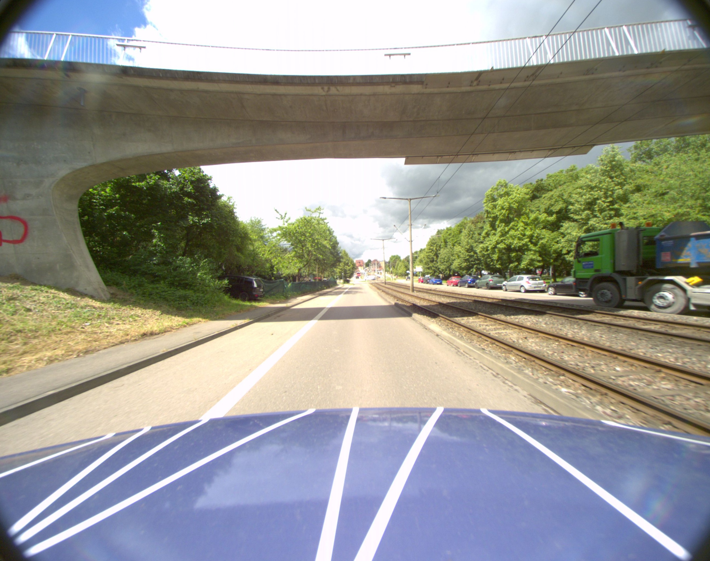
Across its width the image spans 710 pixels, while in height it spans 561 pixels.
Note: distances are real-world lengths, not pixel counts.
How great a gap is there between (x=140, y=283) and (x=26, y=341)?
7.45 m

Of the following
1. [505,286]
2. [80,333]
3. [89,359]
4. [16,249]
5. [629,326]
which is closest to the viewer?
[89,359]

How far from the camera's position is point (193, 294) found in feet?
41.5

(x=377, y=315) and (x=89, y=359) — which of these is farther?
(x=377, y=315)

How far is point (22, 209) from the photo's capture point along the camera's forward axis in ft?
27.5

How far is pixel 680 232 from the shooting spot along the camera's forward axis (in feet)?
24.9

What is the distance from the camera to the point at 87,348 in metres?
5.75

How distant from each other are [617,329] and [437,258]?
5320 centimetres

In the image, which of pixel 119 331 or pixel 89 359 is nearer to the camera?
pixel 89 359

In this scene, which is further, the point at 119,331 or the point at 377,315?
the point at 377,315

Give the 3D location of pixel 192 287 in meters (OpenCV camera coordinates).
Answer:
(-8.84, 0.22, 13.42)

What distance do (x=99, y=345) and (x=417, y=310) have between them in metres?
11.3

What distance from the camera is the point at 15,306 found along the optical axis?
23.0ft

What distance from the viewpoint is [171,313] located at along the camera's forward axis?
9914 mm

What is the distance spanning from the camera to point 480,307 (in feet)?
39.1

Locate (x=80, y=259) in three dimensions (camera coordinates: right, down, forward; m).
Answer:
(-10.05, -0.86, 9.09)

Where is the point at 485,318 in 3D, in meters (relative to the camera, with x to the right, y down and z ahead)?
(4.76, 1.31, 9.19)

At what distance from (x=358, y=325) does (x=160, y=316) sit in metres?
7.34

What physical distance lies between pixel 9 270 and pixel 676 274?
21964 mm

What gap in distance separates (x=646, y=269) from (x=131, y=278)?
21.8 meters

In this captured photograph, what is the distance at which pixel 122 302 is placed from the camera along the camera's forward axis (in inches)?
377

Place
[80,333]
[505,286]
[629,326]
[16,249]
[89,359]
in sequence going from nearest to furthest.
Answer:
[89,359], [80,333], [629,326], [16,249], [505,286]

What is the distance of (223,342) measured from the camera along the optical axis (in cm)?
718
